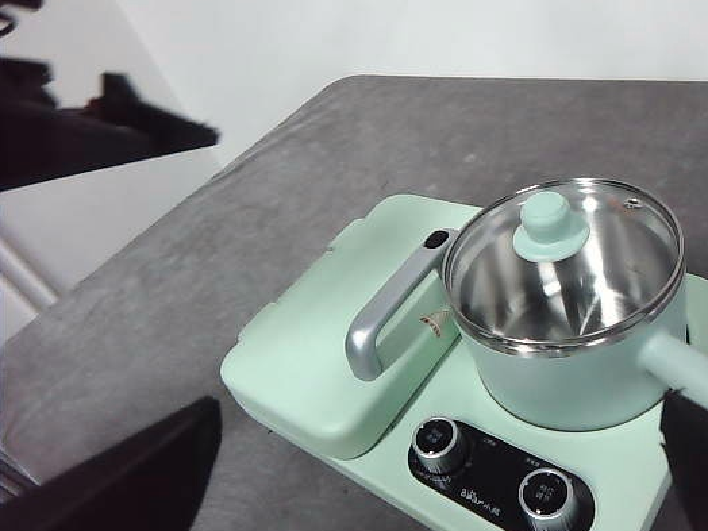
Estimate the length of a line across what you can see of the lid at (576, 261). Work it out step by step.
Real span ≈ 15.4 cm
Endpoints: (450, 301), (680, 229)
Span in the image = √((680 - 450)² + (301 - 229)²) = 241 px
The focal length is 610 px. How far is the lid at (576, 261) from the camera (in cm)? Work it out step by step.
Depth = focal length × real span / span in the image = 610 × 15.4 / 241 = 39.0 cm
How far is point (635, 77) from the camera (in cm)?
82.1
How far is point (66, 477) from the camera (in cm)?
8.9
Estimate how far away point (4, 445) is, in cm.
65.8
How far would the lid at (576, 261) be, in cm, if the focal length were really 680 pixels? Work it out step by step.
Depth = focal length × real span / span in the image = 680 × 15.4 / 241 = 43.5 cm
